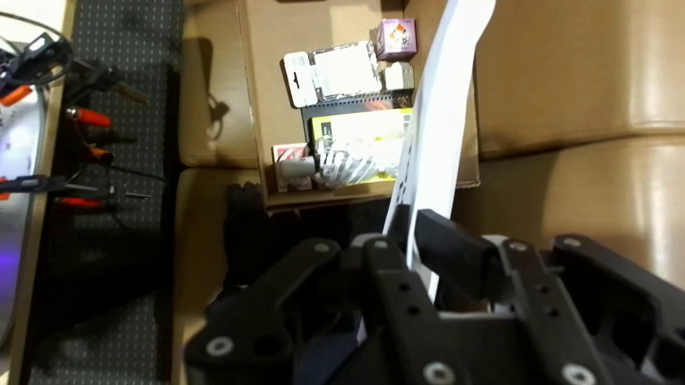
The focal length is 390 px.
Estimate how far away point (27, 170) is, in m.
0.46
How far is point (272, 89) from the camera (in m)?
0.77
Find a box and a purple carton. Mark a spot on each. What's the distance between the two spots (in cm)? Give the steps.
Box: pixel (286, 25), depth: about 77.2 cm
Purple carton: pixel (396, 31), depth: about 71.6 cm
Difference across the image: about 21.1 cm
Depth difference = 77.2 - 71.6 = 5.6 cm
Distance = sqrt(difference across the image^2 + depth difference^2) = sqrt(21.1^2 + 5.6^2) = 21.8 cm
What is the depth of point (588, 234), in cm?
43.4
